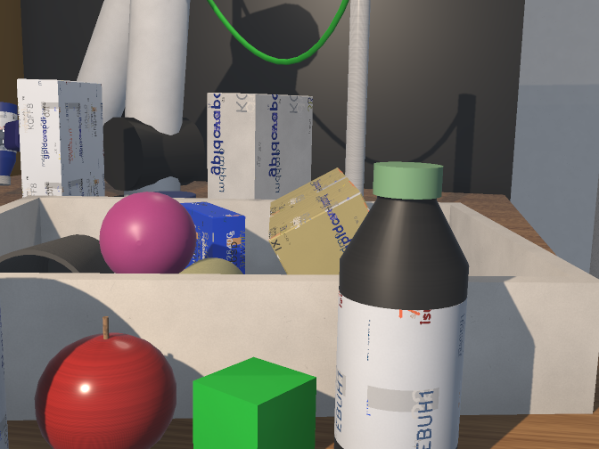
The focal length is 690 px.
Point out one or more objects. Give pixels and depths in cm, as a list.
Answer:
- ball (147, 235): 42.3 cm

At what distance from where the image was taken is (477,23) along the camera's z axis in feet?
4.205

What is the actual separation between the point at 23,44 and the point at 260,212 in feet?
3.371

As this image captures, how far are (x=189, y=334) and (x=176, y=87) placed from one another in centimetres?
56.6

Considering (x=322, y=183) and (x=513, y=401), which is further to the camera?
(x=322, y=183)

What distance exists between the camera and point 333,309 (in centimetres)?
36.2

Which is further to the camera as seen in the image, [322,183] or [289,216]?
[322,183]

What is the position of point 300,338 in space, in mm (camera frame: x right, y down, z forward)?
(1, 60, 364)

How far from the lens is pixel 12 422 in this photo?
14.33 inches

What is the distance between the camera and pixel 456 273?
0.938 ft

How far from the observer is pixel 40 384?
1.020ft

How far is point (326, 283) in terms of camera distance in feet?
1.179

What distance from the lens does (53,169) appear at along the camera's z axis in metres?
0.648

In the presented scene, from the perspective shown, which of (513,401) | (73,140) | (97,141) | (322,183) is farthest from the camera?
(97,141)

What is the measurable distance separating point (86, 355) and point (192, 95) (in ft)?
3.761

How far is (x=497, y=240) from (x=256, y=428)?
27.8 cm

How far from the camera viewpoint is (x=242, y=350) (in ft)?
1.195

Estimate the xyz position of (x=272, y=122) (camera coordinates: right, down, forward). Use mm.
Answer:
(-27, -103, 701)
